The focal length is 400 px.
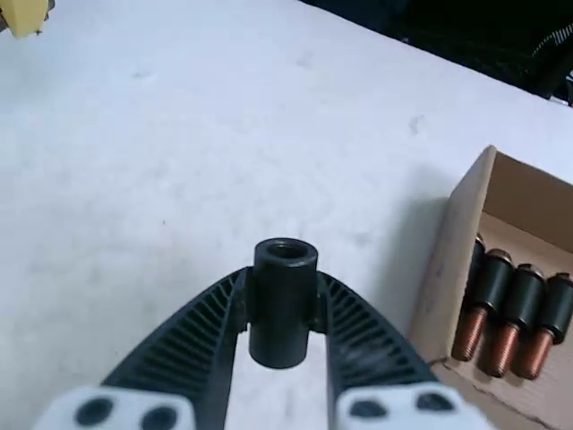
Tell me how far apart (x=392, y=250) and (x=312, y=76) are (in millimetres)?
179

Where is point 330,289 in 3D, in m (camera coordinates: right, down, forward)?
(0.011, 0.022, 0.122)

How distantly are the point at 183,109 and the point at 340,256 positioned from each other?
159 mm

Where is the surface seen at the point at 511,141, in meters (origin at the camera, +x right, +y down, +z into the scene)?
(0.185, -0.063, 0.346)

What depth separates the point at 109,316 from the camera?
19.9 cm

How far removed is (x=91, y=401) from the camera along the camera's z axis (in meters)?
0.074

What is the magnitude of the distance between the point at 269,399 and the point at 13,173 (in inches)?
7.72

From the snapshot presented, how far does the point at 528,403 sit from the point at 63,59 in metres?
0.381

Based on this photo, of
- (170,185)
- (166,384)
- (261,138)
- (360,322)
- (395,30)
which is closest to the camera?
(166,384)

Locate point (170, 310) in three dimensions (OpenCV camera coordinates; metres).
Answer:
(-0.063, 0.048, 0.207)

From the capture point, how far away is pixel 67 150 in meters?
0.257

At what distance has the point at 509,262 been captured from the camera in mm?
239

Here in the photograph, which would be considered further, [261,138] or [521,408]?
[261,138]

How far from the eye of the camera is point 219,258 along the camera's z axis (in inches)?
9.03

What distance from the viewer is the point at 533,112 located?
37.8cm

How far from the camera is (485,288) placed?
8.98 inches

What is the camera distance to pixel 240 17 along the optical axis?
38.9 cm

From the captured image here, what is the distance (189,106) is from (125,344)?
0.180 m

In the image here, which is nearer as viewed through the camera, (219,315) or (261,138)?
(219,315)

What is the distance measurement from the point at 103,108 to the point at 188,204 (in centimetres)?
10.3

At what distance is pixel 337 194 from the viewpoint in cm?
27.5

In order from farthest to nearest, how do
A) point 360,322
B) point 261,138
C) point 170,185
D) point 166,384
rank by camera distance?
1. point 261,138
2. point 170,185
3. point 360,322
4. point 166,384
